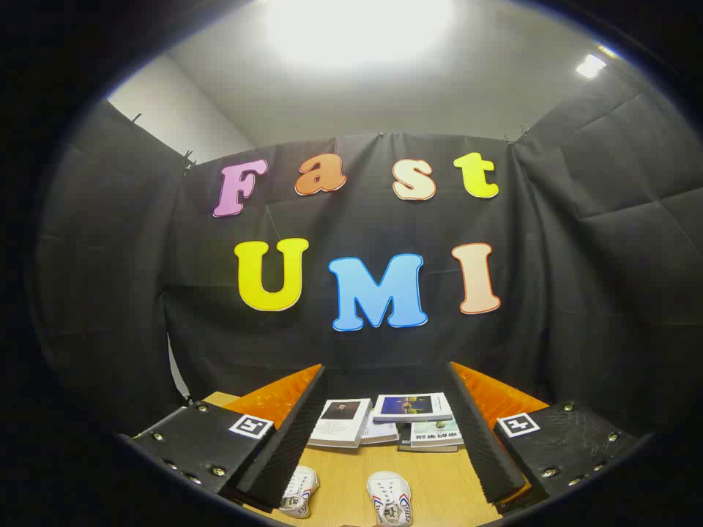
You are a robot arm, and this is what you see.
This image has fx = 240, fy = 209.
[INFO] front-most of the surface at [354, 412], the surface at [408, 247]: the surface at [354, 412]
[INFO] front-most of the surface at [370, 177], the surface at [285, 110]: the surface at [370, 177]
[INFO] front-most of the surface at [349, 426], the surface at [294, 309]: the surface at [349, 426]
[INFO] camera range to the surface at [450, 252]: 873 millimeters
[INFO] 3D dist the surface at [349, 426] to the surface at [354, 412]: 83 millimeters
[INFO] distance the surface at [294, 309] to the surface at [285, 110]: 2777 millimeters
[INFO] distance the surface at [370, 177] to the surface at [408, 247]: 409 millimeters
